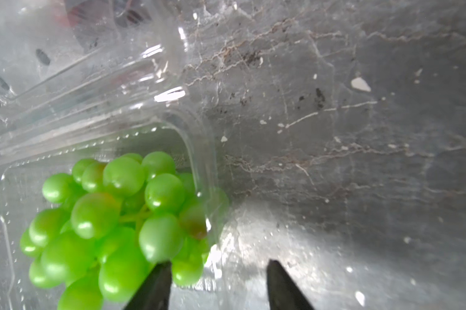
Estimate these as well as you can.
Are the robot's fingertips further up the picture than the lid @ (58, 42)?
no
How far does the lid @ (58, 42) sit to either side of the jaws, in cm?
14.8 cm left
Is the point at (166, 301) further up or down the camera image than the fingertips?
down
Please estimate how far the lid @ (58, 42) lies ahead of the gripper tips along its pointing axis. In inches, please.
5.7 in
